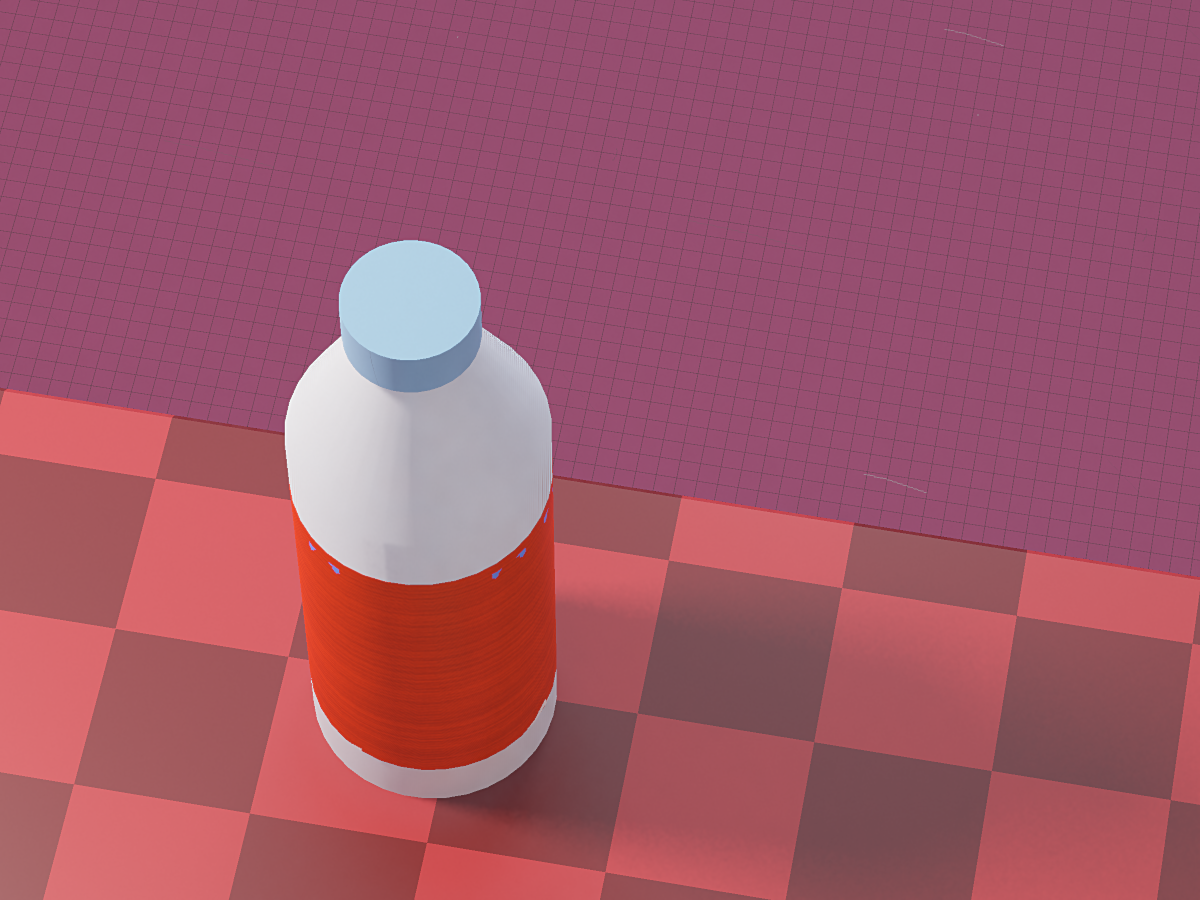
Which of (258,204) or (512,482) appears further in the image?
(258,204)

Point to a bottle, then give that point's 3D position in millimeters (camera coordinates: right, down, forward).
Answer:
(424, 531), at (-38, 18, 1062)

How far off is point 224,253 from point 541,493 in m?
1.250

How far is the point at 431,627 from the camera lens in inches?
43.12

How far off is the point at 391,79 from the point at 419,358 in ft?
4.433

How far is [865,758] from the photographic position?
3.850 feet

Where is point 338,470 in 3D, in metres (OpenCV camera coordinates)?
(-0.057, 0.004, 1.060)

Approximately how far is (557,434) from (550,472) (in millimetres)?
1177

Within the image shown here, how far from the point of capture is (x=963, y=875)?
1.158 m

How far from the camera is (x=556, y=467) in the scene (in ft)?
7.396

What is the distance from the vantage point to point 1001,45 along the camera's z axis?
7.793 ft

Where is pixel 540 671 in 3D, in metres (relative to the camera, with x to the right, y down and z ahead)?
(-0.014, 0.052, 1.146)

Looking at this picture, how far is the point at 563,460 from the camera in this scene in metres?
2.256

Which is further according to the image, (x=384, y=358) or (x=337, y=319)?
(x=337, y=319)

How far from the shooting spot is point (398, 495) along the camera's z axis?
105.6cm

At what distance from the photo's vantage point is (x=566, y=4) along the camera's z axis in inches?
94.03

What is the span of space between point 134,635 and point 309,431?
144 millimetres

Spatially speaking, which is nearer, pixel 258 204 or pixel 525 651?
pixel 525 651
